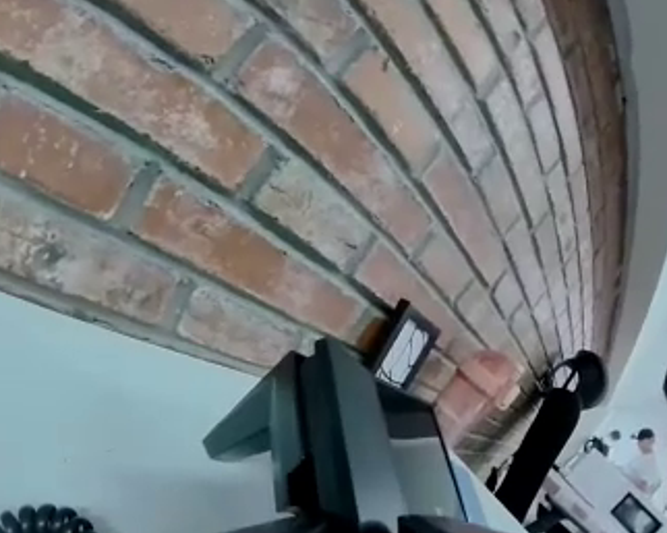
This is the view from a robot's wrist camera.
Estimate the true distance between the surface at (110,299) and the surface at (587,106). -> 637 mm
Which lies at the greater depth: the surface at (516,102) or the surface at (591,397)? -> The surface at (591,397)
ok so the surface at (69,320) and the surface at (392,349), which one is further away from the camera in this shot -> The surface at (392,349)
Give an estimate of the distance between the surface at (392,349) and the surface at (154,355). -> 242 mm
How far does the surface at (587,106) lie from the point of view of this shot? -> 396 mm
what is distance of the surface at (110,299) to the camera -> 206 mm
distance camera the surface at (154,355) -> 224 mm
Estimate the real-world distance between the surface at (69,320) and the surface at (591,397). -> 987 mm
